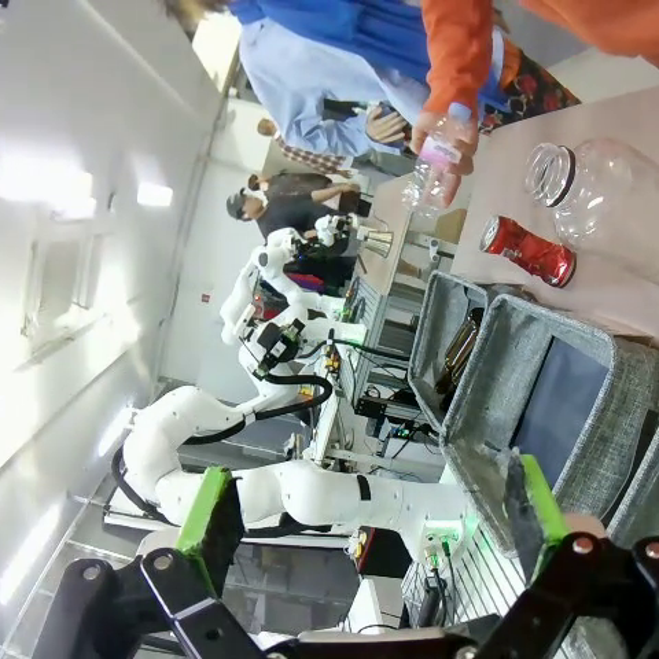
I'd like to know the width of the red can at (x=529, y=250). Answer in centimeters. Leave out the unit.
5.1
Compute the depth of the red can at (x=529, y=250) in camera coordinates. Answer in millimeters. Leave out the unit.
606
